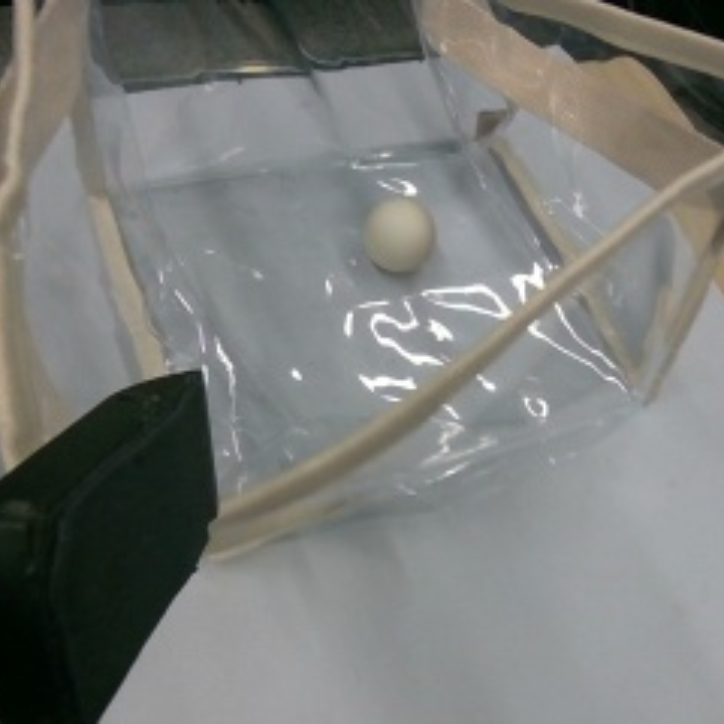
Q1. How wide does the white table tennis ball measure? Tell me briefly.
A1. Maybe 4 cm.

Q2. how far is the bag at 574,128 from the white table tennis ball at 402,224 in real life
Tell me briefly.
A2. They're about 12 cm apart.

